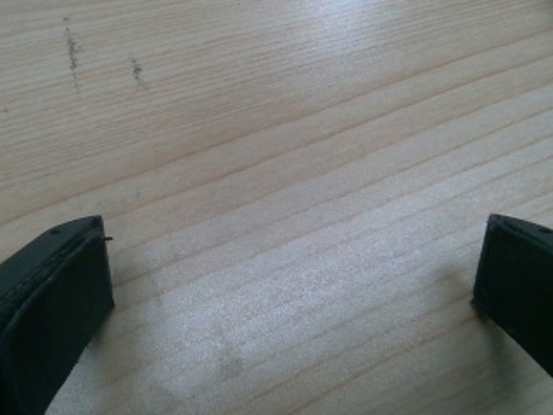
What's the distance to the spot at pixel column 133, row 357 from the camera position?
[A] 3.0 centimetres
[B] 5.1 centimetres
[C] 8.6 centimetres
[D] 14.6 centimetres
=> [C]
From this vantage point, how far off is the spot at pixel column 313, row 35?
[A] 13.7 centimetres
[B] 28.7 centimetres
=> [A]
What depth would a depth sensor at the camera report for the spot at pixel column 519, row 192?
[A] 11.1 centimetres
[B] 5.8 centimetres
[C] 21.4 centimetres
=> [A]
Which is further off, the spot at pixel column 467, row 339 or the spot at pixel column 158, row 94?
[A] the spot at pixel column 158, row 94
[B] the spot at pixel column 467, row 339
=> [A]
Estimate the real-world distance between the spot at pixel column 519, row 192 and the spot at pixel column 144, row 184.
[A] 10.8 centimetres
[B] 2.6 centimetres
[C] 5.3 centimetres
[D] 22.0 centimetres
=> [A]
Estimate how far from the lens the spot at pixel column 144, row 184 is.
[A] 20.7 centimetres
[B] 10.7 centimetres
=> [B]
